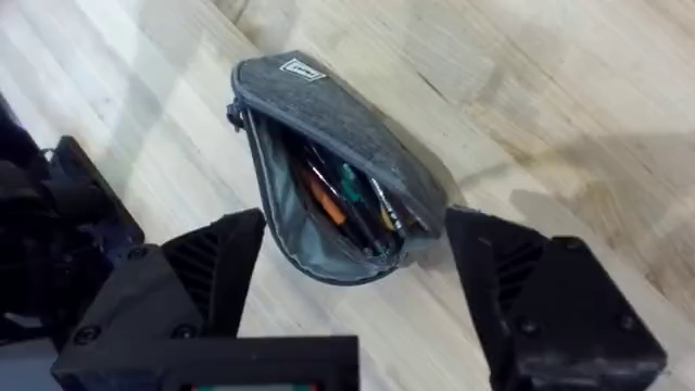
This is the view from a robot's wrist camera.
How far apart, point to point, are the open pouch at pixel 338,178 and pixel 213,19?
approx. 9.5 inches
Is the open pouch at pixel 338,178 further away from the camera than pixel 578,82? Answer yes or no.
yes
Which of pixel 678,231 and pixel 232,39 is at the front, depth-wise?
pixel 678,231
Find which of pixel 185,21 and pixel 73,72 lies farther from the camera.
pixel 73,72
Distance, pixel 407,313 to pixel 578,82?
approx. 9.5 inches
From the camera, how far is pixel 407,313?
approx. 14.7 inches
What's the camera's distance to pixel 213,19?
approx. 17.2 inches
